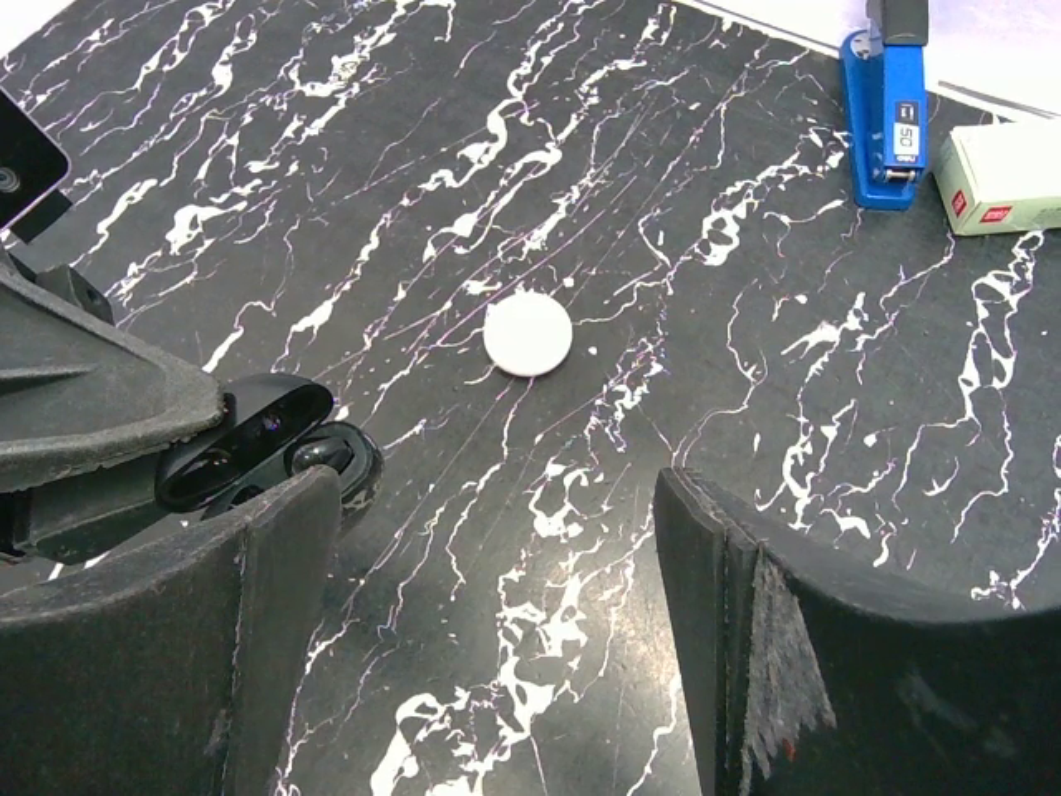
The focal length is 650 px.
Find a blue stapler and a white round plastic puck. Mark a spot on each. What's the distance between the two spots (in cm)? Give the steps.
Blue stapler: pixel (882, 58), depth: about 38.8 cm
White round plastic puck: pixel (528, 332), depth: about 36.2 cm
Offset in the image plane: about 27.2 cm
Depth offset = 38.8 - 36.2 = 2.6 cm
Straight-line distance = sqrt(offset in the image plane^2 + depth offset^2) = sqrt(27.2^2 + 2.6^2) = 27.3 cm
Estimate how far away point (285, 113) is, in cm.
46.9
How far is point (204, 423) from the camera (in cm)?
14.8
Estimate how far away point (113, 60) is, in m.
0.51
